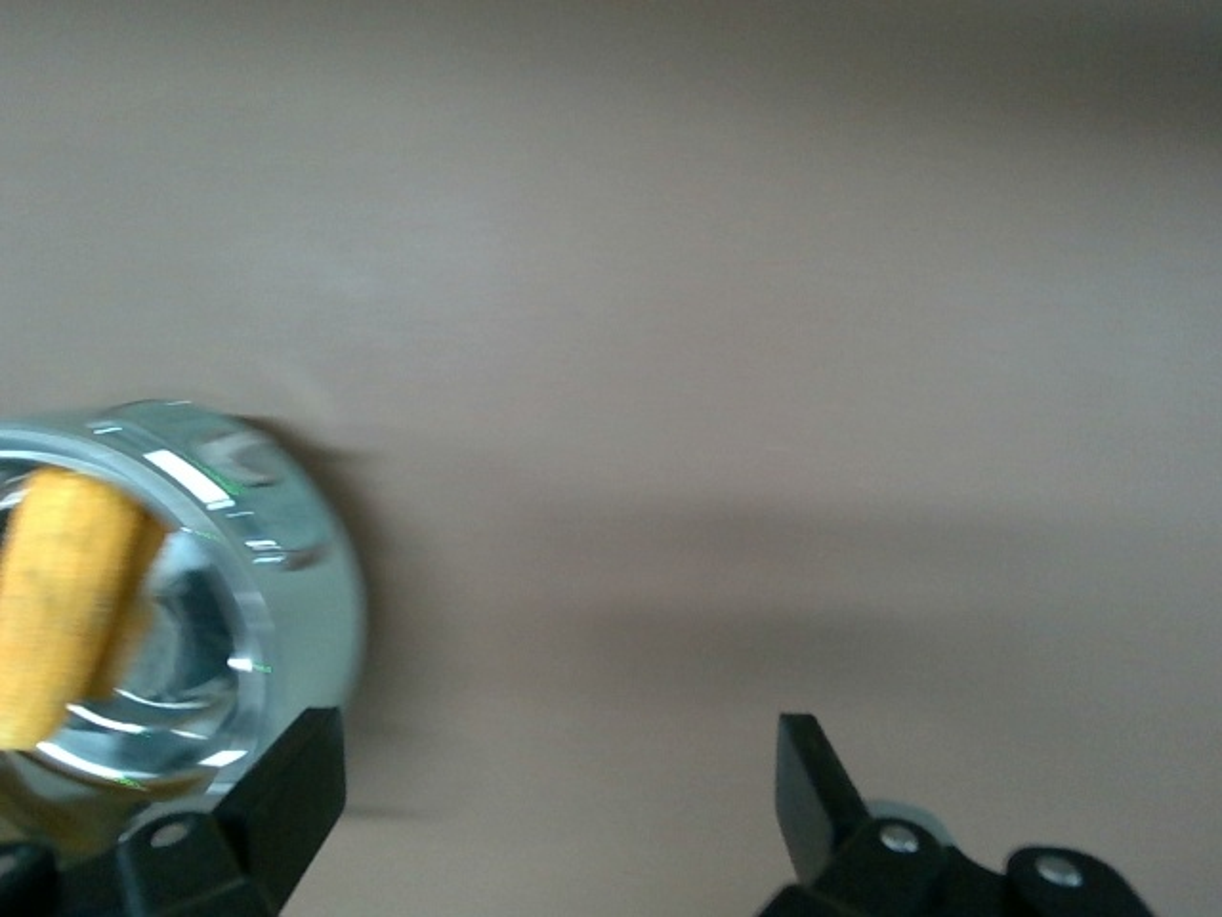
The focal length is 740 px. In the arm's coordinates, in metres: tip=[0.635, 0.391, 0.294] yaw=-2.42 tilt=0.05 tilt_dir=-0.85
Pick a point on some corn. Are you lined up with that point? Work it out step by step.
Corn: at (83, 543)
Spot straight below the gripper: (594, 527)
Offset right in the picture ≈ -0.240 m
Offset up in the picture ≈ 0.012 m (as if seen from straight overhead; perspective puts the point's pixel below the landing spot)
Picture right, in the arm's axes = (cos(yaw), sin(yaw)) = (cos(-2.42), sin(-2.42)) = (-0.751, -0.661)
Picture up, in the arm's axes = (-sin(yaw), cos(yaw)) = (0.661, -0.751)
Move = offset right × picture right + offset up × picture up = -0.240 × (-0.751, -0.661) + 0.012 × (0.661, -0.751) = (0.188, 0.150) m
Goal = tip + move = (0.635, 0.391) + (0.188, 0.150) = (0.823, 0.541) m
Length of the move = √(0.188² + 0.150²) = 0.241 m
Lined up (within 0.02 m)? 0.241 ≥ 0.02, so no
